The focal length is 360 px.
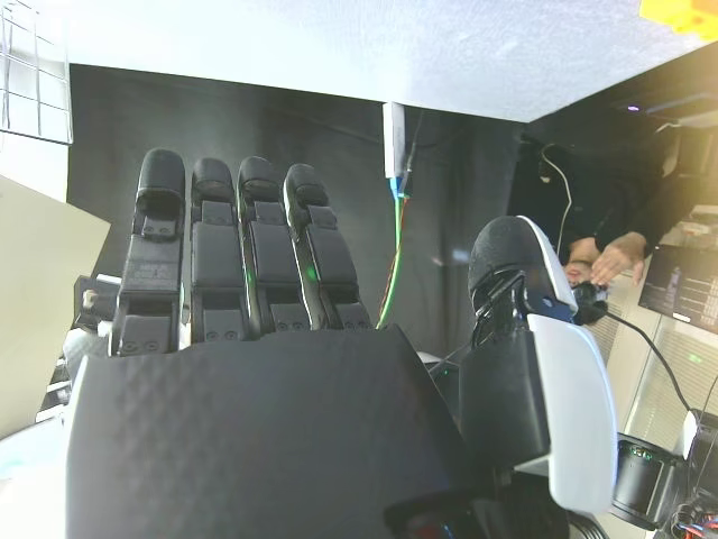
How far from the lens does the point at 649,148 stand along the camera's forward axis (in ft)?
2.98

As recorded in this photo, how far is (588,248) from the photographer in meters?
1.14

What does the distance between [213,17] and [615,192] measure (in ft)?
3.83

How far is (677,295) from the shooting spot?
1511mm

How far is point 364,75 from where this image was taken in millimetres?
343

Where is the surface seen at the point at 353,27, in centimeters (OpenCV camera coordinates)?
(-0.5, -19.0, 25.3)

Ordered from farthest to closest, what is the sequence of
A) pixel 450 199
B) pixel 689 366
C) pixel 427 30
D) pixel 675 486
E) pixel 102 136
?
pixel 689 366 → pixel 450 199 → pixel 102 136 → pixel 675 486 → pixel 427 30

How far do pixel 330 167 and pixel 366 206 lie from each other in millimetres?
105

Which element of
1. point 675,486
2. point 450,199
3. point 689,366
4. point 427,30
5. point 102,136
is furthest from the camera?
point 689,366

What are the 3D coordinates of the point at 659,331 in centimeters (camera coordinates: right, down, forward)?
(149.0, 20.8, 172.1)

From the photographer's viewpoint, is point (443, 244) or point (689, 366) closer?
point (443, 244)

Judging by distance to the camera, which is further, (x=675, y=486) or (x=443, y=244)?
(x=443, y=244)

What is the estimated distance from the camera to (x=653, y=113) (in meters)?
0.72

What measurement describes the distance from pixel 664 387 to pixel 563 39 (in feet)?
6.96

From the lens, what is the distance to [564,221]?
1195mm

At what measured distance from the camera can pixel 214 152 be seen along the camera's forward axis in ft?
1.81

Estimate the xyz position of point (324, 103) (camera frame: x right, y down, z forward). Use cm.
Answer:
(-6.3, -32.5, 61.9)

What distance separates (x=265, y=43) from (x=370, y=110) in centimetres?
40.0

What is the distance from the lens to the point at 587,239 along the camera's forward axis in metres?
1.14

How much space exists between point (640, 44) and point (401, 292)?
66.4 centimetres

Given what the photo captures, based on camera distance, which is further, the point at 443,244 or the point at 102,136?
the point at 443,244

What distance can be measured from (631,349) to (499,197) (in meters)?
1.58

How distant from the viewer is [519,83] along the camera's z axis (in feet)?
1.04
